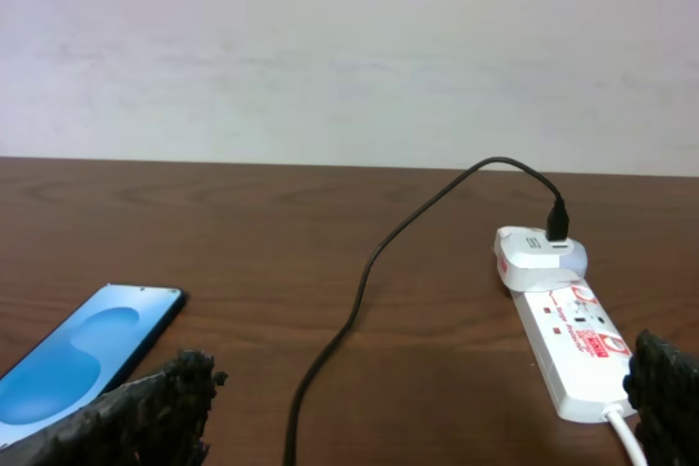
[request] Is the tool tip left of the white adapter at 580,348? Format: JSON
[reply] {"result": true}
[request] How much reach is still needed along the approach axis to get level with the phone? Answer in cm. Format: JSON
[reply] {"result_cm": 15.2}
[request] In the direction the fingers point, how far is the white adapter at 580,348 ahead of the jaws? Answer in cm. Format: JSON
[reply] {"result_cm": 16.3}
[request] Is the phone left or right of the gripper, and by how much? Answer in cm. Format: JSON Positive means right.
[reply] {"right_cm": -22.5}
